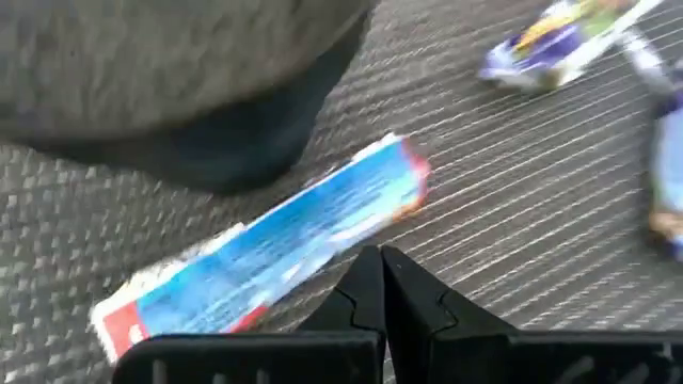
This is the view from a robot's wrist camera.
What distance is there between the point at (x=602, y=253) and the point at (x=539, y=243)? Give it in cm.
Estimated: 3.2 cm.
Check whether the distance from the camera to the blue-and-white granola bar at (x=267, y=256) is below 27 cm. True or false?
True.
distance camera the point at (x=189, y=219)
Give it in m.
The point at (x=189, y=219) sits about 0.150 m away.
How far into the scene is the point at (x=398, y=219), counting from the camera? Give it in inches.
6.2 in.
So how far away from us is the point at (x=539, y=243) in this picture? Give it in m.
0.163 m, roughly.
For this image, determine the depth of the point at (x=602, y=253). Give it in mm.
About 165 mm.
